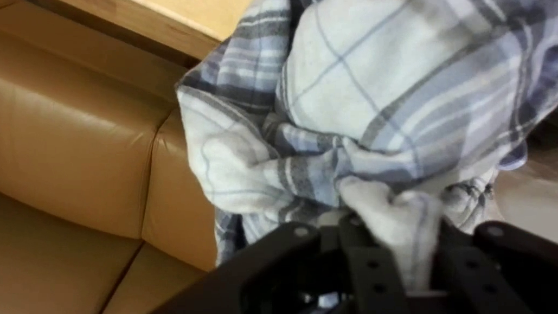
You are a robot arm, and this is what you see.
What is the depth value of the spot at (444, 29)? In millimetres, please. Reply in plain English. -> Approximately 129 millimeters.
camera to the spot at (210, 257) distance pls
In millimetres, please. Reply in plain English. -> 1219 millimeters, roughly.
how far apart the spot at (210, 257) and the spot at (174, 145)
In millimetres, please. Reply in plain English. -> Straight line: 403 millimeters.
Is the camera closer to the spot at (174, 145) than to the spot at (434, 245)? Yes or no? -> no
